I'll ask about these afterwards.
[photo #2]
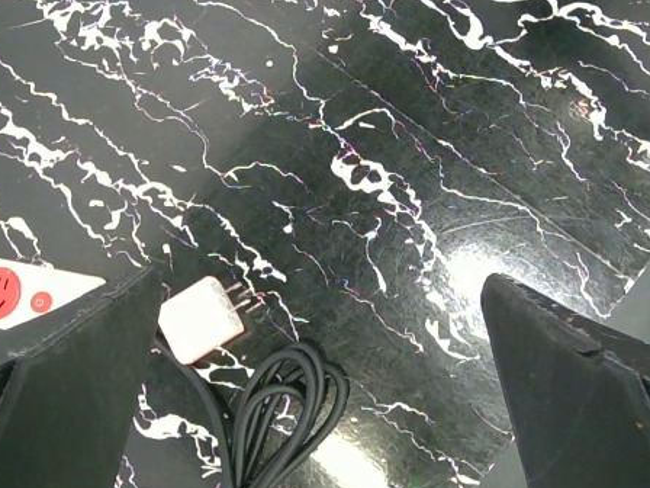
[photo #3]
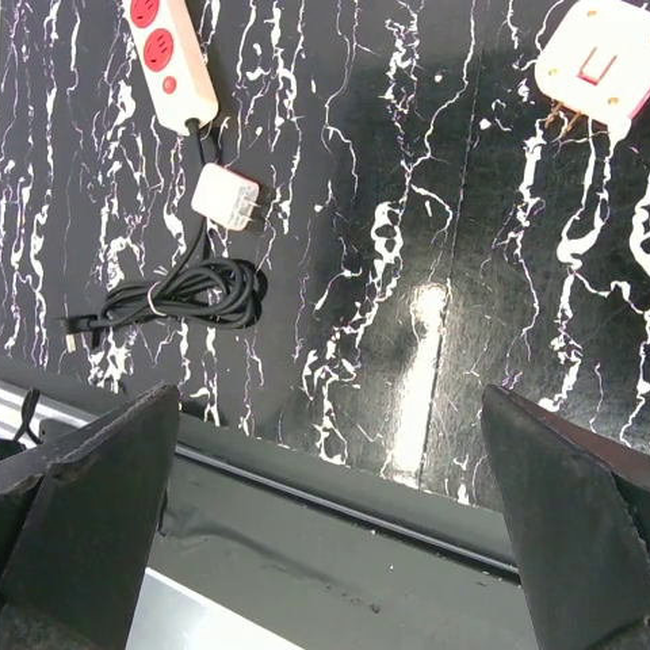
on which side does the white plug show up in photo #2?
Left.
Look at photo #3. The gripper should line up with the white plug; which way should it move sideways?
Left.
